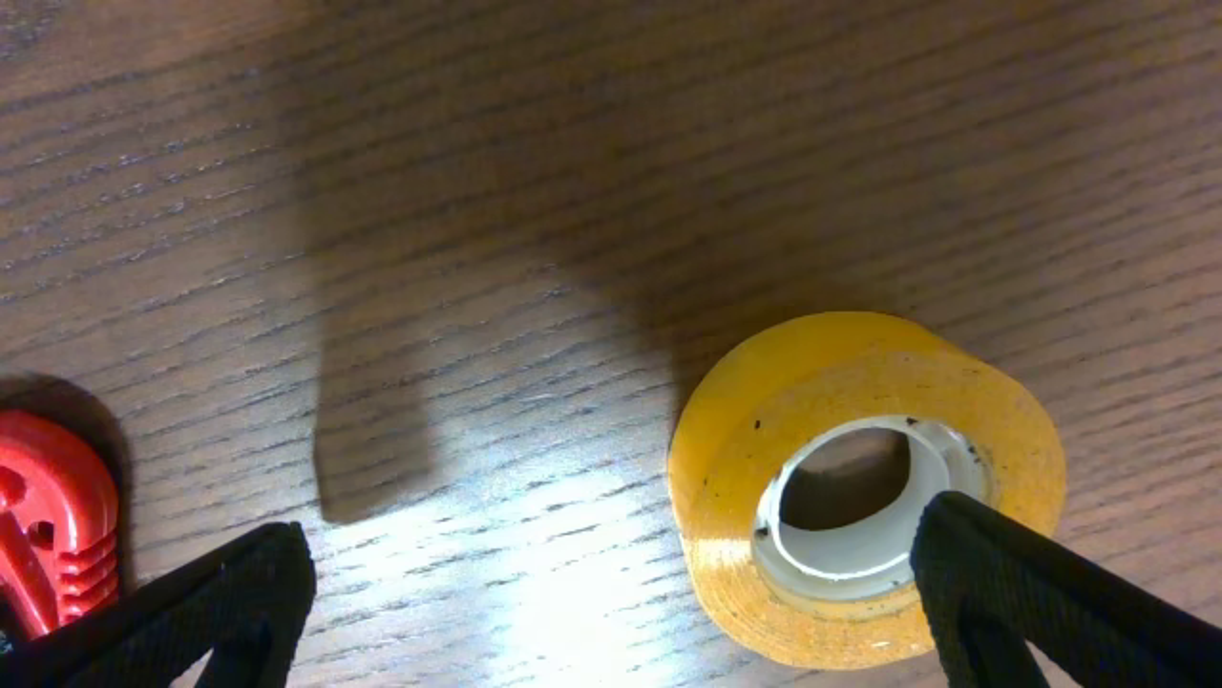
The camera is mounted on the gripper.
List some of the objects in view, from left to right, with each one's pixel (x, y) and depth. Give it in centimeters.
1. red plastic object: [58, 497]; 9.3 cm
2. yellow tape roll: [842, 599]; 9.7 cm

